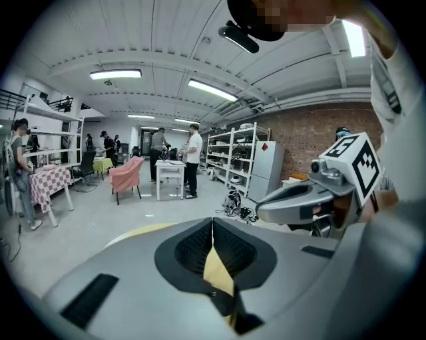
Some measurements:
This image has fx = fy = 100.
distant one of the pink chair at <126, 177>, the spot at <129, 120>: spot at <129, 120>
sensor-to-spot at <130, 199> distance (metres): 1.78
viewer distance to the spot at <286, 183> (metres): 1.68
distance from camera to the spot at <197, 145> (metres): 2.05
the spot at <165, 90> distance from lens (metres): 2.43
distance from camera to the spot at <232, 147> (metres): 3.21
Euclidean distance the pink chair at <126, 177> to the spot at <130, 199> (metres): 0.55
